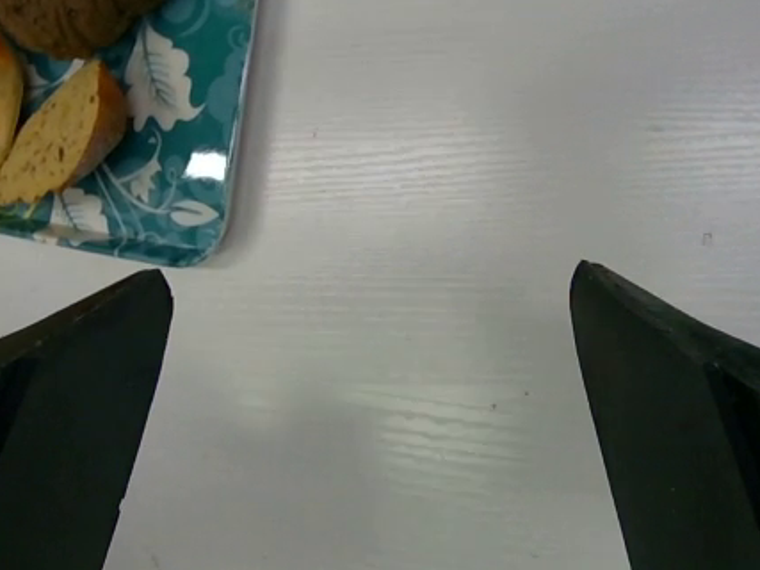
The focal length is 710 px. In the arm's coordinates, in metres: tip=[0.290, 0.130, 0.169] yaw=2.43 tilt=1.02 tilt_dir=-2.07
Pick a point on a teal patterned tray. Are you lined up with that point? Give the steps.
Teal patterned tray: pixel (216, 29)
Spot straight below the gripper: (500, 277)
Gap right in the image ≈ -0.127 m
Gap up in the image ≈ 0.116 m
Image right, in the arm's axes = (cos(yaw), sin(yaw)) = (cos(2.43), sin(2.43)) = (-0.757, 0.653)
Image up, in the arm's axes = (-sin(yaw), cos(yaw)) = (-0.653, -0.757)
Move = gap right × image right + gap up × image up = -0.127 × (-0.757, 0.653) + 0.116 × (-0.653, -0.757) = (0.020, -0.171) m
New position = tip + move = (0.290, 0.130) + (0.020, -0.171) = (0.310, -0.041) m
Distance to move = √(0.020² + (-0.171)²) = 0.172 m
Lined up (within 0.02 m)? 0.172 ≥ 0.02, so no
